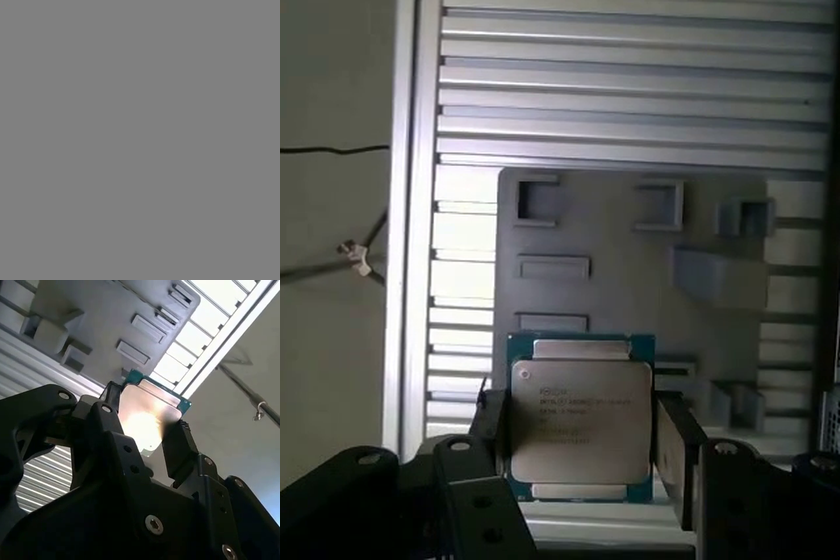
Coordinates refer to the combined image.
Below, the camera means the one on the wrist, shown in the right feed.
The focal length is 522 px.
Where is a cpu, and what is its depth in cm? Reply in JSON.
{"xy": [578, 416], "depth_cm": 15.7}
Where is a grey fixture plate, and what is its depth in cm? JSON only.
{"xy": [631, 273], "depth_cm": 42.0}
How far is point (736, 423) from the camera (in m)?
0.391
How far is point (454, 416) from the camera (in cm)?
43.5
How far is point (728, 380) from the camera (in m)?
0.425
